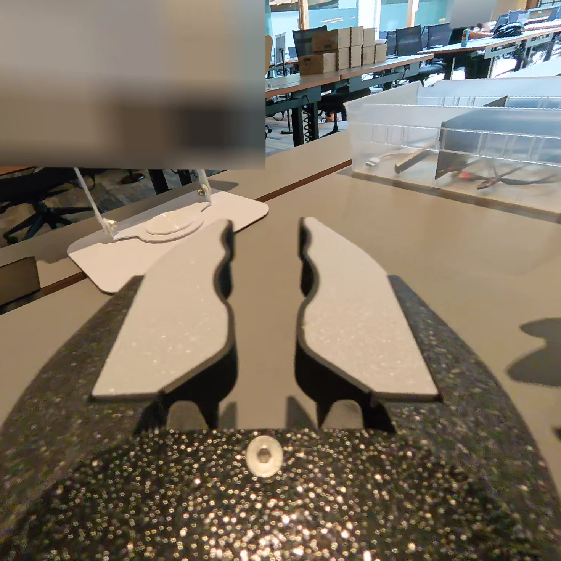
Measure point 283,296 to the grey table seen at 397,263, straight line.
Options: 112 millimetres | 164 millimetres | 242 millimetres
112 millimetres
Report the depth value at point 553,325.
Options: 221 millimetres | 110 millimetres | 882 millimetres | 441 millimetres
221 millimetres
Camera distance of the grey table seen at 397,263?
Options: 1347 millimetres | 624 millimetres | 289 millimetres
289 millimetres
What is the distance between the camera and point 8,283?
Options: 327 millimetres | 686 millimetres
327 millimetres
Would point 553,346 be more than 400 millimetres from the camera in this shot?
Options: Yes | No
No
